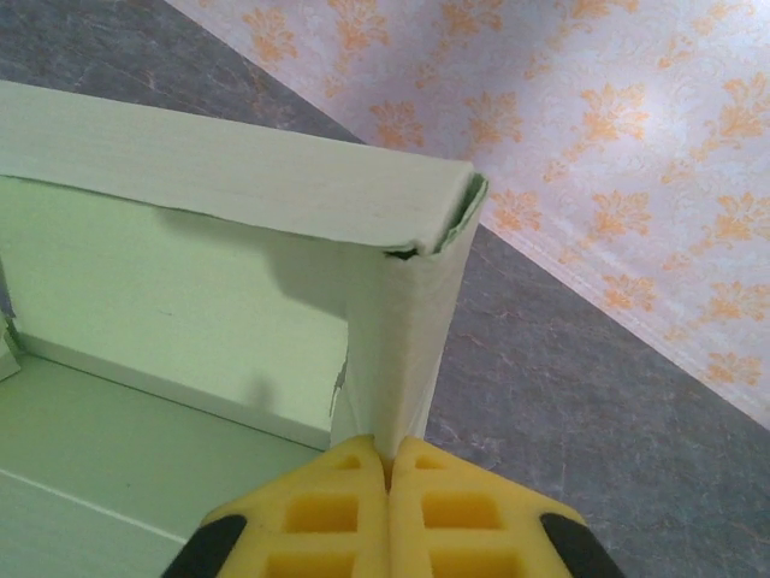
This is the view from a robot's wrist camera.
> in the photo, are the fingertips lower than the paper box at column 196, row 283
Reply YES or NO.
YES
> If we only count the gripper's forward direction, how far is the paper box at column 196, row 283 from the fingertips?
5 centimeters
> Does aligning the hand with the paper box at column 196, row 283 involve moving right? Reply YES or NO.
NO
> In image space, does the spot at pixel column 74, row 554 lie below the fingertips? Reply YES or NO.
YES
